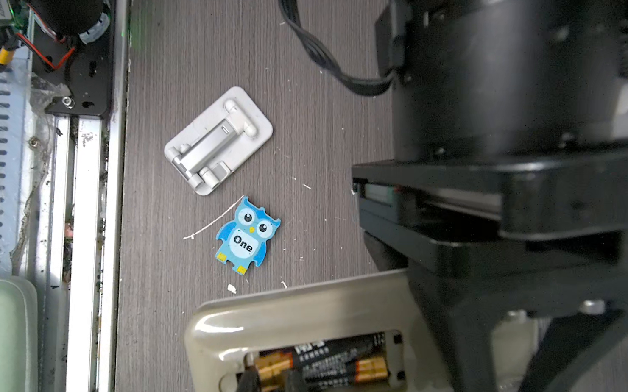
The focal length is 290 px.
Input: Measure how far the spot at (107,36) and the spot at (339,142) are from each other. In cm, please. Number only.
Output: 27.4
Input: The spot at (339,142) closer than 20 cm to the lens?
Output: No.
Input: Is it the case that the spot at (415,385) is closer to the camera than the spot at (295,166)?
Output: Yes.
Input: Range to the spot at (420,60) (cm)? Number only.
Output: 9.2
